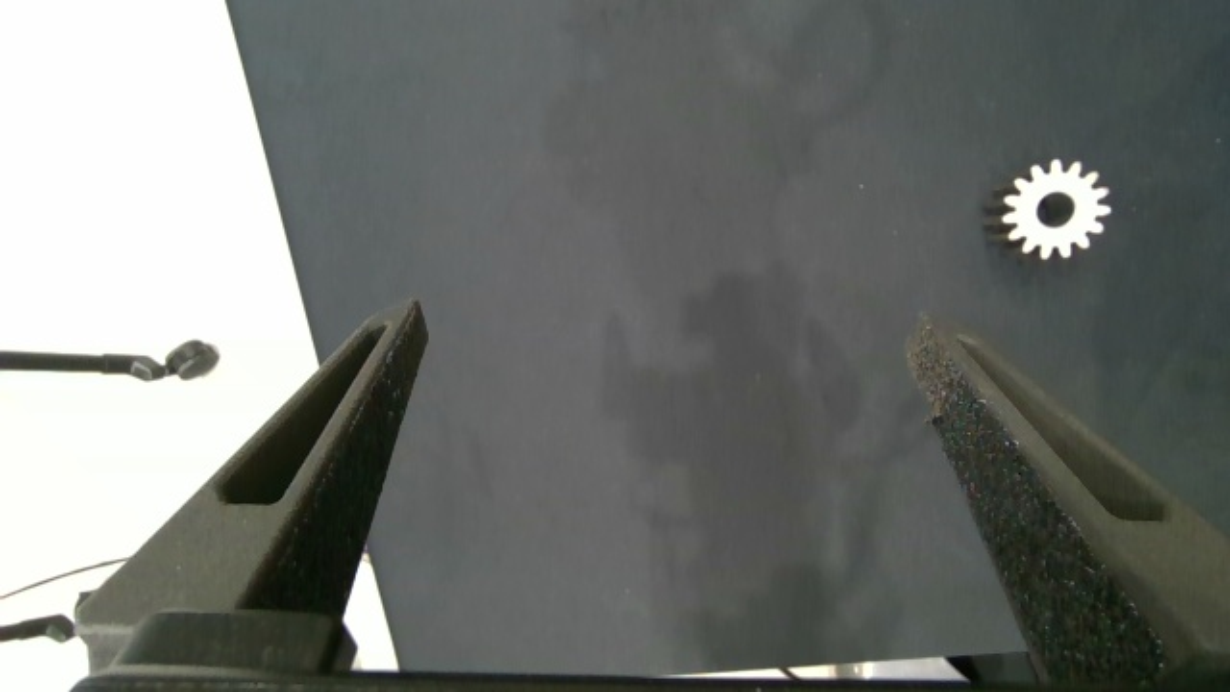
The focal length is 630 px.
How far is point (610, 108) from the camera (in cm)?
33.0
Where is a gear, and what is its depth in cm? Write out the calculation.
Location: (1052, 185)
Edge pixels: (1025, 179), (1089, 243)
Span in the image = sqrt((1089 - 1025)^2 + (243 - 179)^2) = 91 px
Physical span ≈ 4.0 cm
Depth = focal length * physical span / span in the image = 630 * 4.0 / 91 = 27.7 cm
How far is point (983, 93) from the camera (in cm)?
29.5
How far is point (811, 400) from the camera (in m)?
0.330
